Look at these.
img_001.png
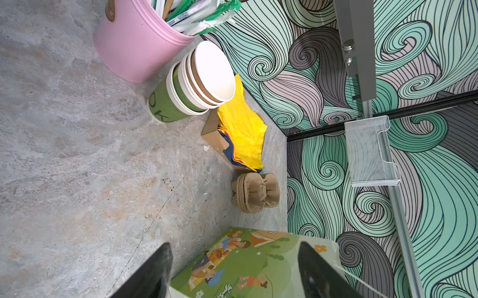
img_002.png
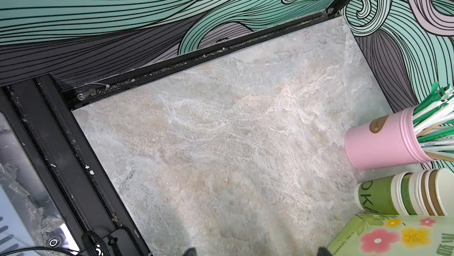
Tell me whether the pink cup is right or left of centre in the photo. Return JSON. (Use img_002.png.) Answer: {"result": "right"}
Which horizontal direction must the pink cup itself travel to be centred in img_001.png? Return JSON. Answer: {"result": "right"}
